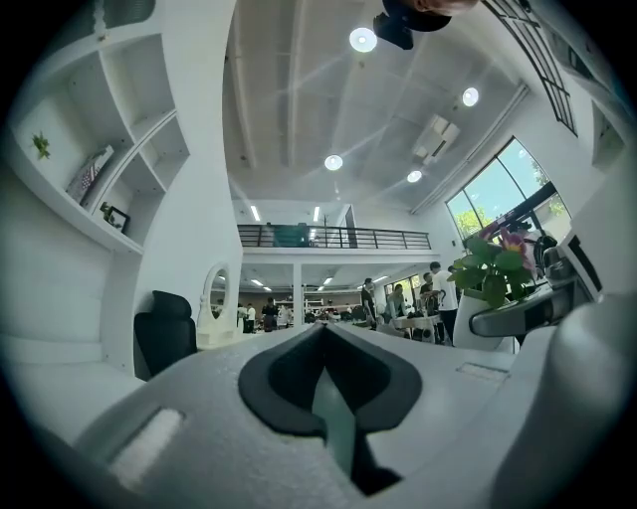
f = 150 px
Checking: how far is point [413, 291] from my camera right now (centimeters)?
Approximately 482.0 centimeters.
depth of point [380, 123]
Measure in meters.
Approximately 3.349 meters.
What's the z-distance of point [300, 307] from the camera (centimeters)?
Approximately 375.6 centimeters.
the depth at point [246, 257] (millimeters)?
Approximately 4213 millimeters.
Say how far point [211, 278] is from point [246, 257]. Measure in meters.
Approximately 3.090 meters.
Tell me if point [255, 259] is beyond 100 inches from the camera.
Yes.
